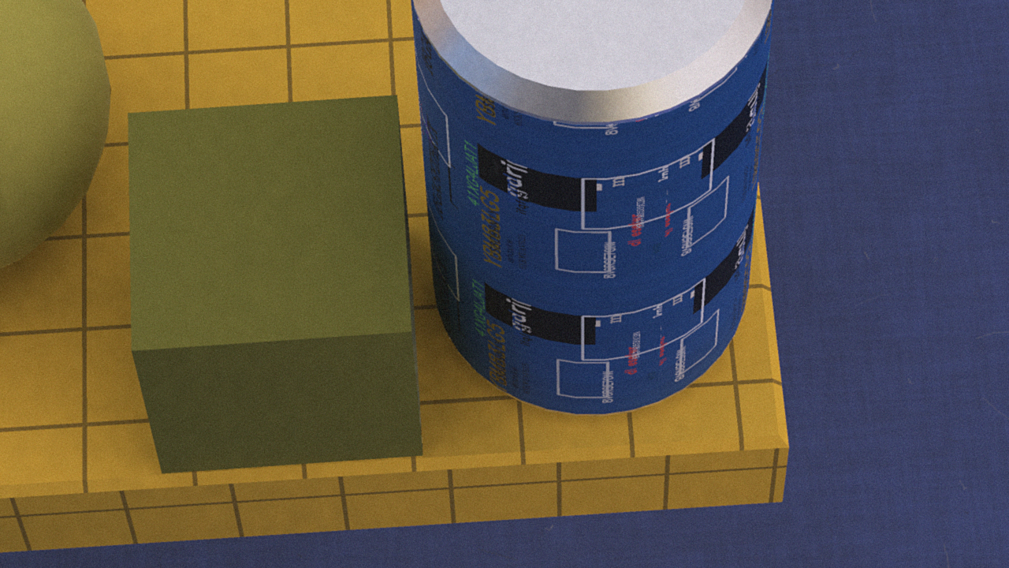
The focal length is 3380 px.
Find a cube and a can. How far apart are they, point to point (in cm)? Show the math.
Cube: at (273, 284), depth: about 65.3 cm
Can: at (591, 188), depth: about 61.3 cm
Gap in the image plane: about 6.3 cm
Depth gap = 65.3 - 61.3 = 4.0 cm
Total distance = sqrt(gap in the image plane^2 + depth gap^2) = sqrt(6.3^2 + 4.0^2) = 7.5 cm
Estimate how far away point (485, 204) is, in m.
0.632
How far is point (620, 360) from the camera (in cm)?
67.3
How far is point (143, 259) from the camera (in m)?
0.656
